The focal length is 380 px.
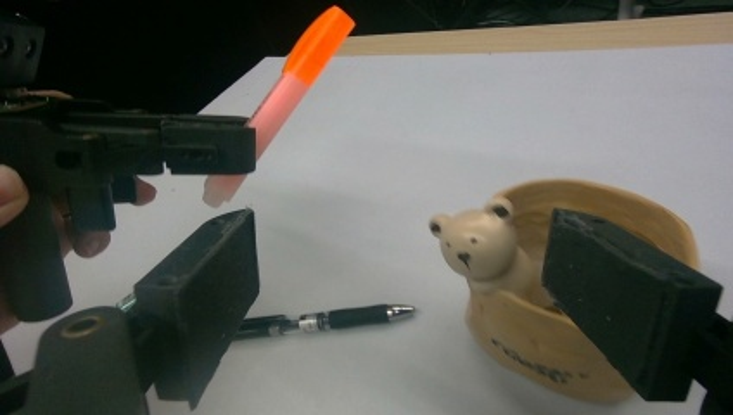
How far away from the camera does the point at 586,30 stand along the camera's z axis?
394 mm

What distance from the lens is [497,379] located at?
0.618 feet

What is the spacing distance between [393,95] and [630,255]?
14.12 inches

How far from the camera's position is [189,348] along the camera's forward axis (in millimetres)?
65

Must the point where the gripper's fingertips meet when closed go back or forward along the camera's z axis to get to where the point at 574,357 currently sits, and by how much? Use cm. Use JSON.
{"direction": "forward", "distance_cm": 2.4}

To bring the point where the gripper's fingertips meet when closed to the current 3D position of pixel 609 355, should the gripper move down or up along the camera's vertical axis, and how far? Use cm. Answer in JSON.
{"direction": "down", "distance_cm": 2.2}

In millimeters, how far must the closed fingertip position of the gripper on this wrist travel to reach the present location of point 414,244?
154

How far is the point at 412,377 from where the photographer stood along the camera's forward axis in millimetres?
203

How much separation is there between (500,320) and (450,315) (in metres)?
0.073

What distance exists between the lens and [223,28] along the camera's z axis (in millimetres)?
1263

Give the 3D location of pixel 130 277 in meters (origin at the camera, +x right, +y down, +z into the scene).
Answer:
(-0.220, 0.065, 0.349)

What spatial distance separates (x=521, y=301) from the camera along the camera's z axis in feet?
0.436

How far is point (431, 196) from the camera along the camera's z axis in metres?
0.288

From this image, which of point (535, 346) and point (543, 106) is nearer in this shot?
point (535, 346)

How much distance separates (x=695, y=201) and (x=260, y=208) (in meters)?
0.321

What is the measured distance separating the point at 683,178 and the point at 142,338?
0.931 feet

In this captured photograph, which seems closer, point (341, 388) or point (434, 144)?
point (341, 388)

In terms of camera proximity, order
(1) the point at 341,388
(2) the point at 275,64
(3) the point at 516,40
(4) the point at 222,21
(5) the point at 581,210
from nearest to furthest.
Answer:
(5) the point at 581,210
(1) the point at 341,388
(3) the point at 516,40
(2) the point at 275,64
(4) the point at 222,21

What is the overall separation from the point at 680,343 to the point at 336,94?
43.3 centimetres

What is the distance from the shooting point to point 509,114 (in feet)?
1.048

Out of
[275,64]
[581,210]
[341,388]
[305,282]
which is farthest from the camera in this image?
[275,64]

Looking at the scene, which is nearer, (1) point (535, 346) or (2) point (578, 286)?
(2) point (578, 286)

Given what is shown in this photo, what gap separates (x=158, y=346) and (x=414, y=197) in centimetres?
24.3

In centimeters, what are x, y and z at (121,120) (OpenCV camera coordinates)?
(-12.3, -4.4, 18.9)

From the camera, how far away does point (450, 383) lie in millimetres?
195

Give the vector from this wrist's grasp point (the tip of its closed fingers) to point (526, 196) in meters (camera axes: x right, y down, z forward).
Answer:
(0.063, -0.013, 0.056)

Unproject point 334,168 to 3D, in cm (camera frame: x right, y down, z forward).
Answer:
(-2.9, -3.7, 35.6)
